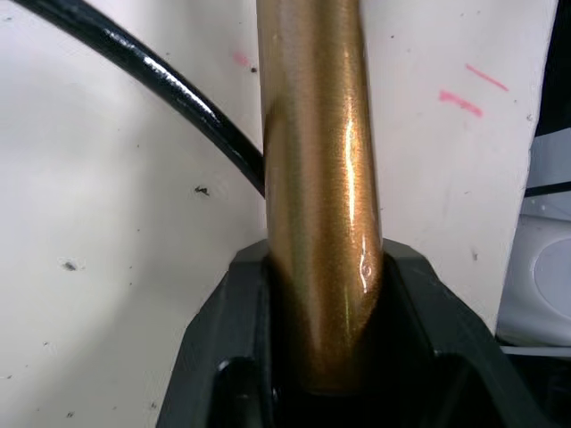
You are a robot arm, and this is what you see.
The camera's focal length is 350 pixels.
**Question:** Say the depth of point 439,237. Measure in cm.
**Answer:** 12.8 cm

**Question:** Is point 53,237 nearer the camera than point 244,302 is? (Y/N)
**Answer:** N

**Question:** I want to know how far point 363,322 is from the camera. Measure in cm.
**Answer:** 6.8 cm

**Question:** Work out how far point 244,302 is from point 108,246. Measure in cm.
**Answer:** 5.3 cm

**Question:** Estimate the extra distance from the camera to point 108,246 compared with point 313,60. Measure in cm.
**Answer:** 2.2 cm

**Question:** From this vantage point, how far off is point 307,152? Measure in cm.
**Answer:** 7.2 cm

